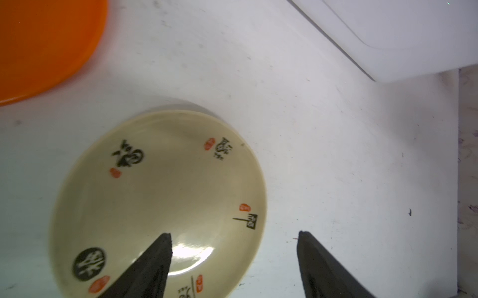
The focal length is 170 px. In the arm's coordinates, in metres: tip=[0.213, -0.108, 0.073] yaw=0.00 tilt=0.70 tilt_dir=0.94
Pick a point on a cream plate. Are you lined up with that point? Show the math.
Cream plate: pixel (160, 193)
Where the gripper would land if it went straight down: (205, 211)
Error right in the picture ~ -0.037 m
Error up in the picture ~ 0.019 m
Picture right, in the arm's axes = (cos(yaw), sin(yaw)) = (cos(0.00), sin(0.00)) = (1.000, 0.000)
Picture up, in the arm's axes = (-sin(yaw), cos(yaw)) = (0.000, 1.000)
Move = error right * picture right + error up * picture up = -0.037 * (1.000, 0.000) + 0.019 * (0.000, 1.000) = (-0.037, 0.019) m
New position = tip + move = (0.213, -0.108) + (-0.037, 0.019) = (0.176, -0.089) m
Distance to move = sqrt((-0.037)**2 + 0.019**2) = 0.042 m
Lined up (within 0.02 m)? 0.042 >= 0.02, so no
